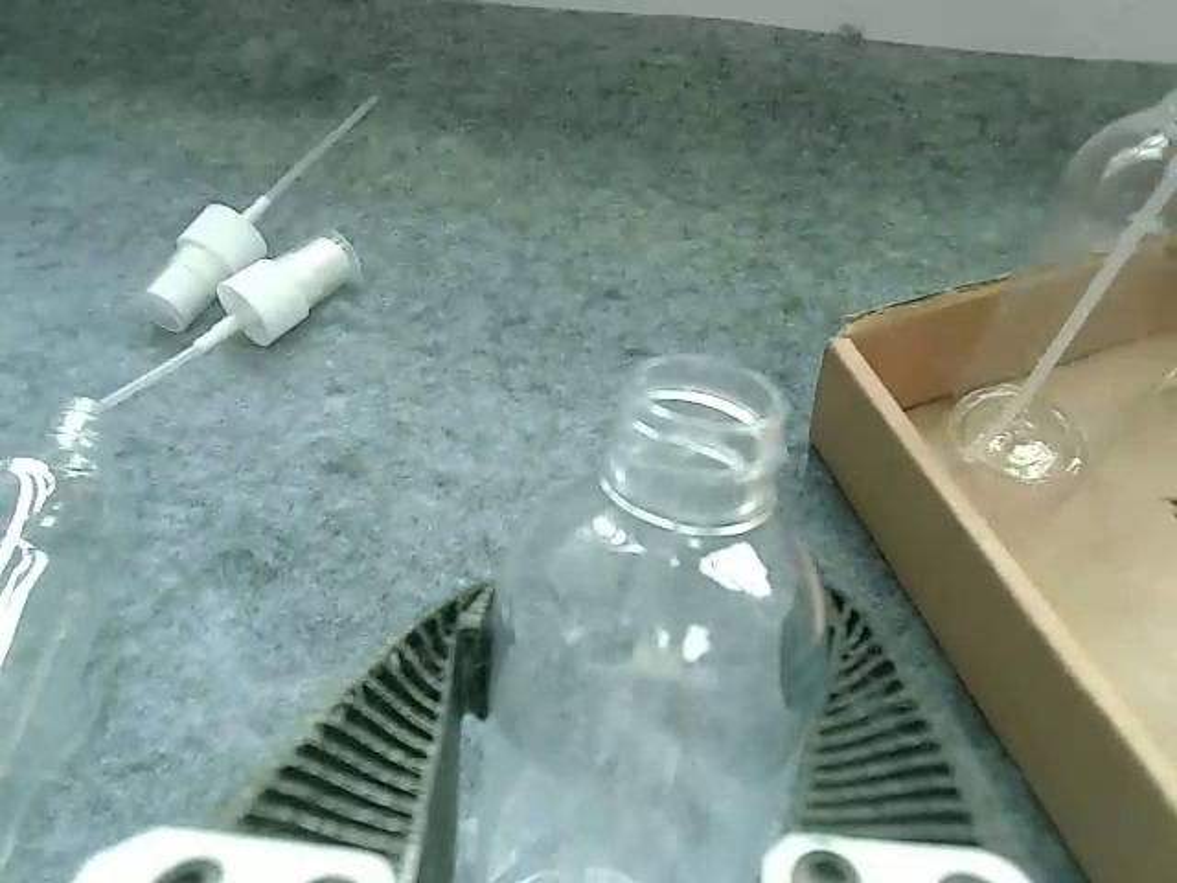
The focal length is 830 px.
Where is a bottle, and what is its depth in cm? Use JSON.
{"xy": [659, 661], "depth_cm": 11.1}
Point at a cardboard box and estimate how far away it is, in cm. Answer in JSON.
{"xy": [1060, 698], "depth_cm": 16.2}
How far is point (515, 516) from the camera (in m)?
0.225
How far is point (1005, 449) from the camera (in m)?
0.233
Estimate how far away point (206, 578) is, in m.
0.216
